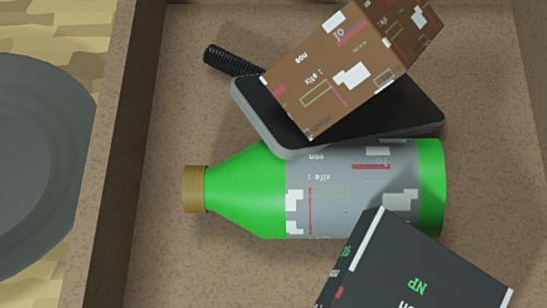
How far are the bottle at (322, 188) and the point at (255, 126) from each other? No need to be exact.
approx. 55 millimeters
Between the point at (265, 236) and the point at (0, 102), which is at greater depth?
the point at (0, 102)
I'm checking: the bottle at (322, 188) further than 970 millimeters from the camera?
no
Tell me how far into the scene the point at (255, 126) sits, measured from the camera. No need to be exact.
approx. 435 millimeters
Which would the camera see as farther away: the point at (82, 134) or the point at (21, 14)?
the point at (21, 14)
